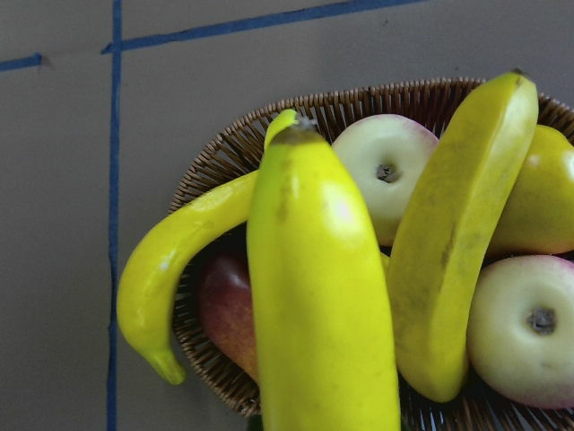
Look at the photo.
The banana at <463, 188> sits 20 centimeters from the camera.
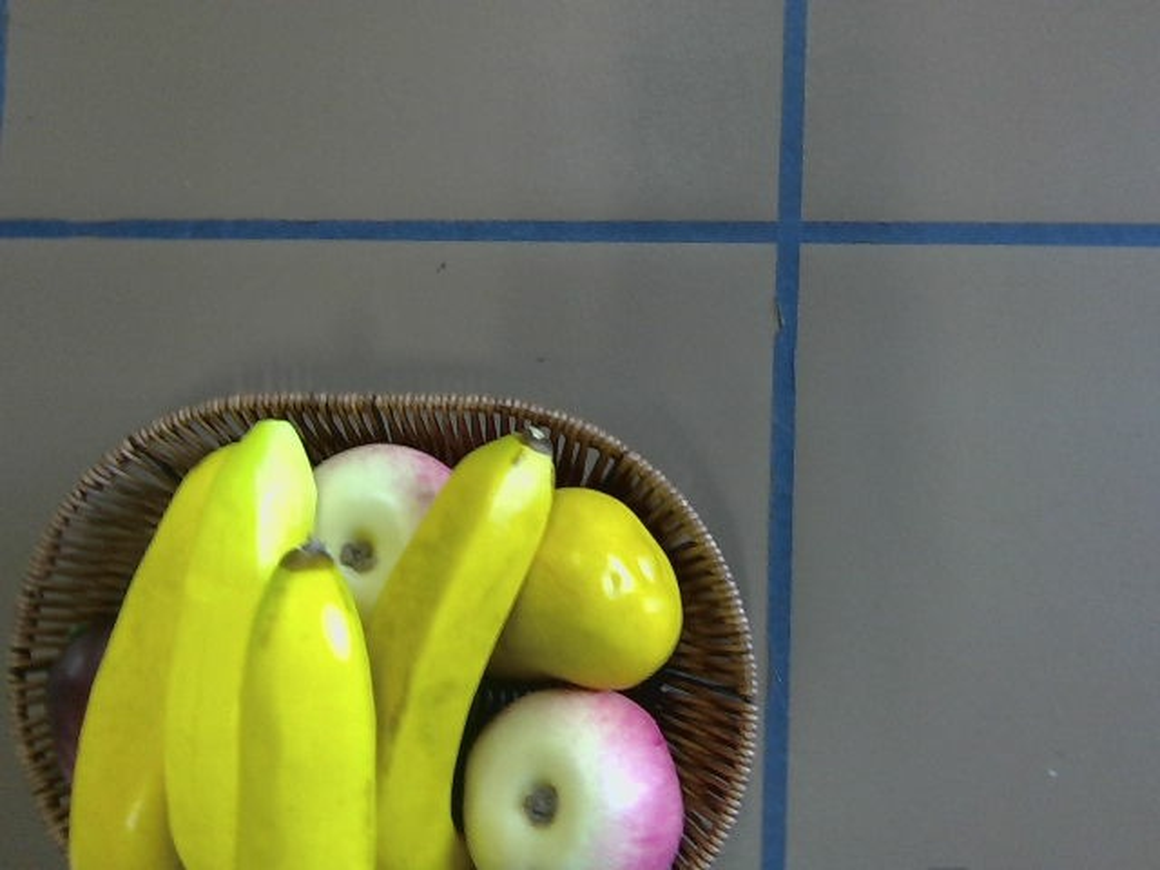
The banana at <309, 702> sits 24 centimeters from the camera.
